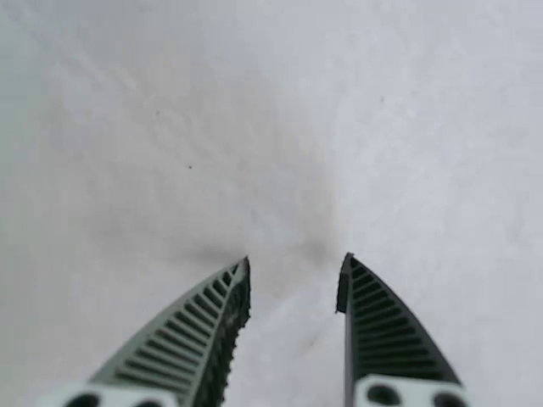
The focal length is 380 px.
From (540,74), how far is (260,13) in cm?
10.1

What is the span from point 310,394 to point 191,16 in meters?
0.146

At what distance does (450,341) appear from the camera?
0.151 meters

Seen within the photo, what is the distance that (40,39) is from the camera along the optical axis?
12.8 centimetres

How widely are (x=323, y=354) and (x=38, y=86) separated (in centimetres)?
13.9

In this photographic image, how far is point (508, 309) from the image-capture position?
0.494 feet

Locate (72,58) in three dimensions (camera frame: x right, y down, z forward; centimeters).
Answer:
(-6.7, -4.9, 13.0)

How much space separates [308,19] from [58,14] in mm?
84

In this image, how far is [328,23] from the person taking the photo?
0.132 meters

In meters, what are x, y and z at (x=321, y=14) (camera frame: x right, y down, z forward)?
(0.017, -0.064, 0.131)

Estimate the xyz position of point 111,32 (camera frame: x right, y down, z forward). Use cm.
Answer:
(-5.4, -5.7, 12.9)

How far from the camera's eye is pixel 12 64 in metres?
0.129

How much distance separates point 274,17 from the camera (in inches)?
5.14

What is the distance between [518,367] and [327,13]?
0.153 meters

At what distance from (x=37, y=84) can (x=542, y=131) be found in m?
0.178

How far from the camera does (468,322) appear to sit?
15.0cm

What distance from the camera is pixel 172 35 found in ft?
0.428

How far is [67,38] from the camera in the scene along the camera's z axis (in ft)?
0.423
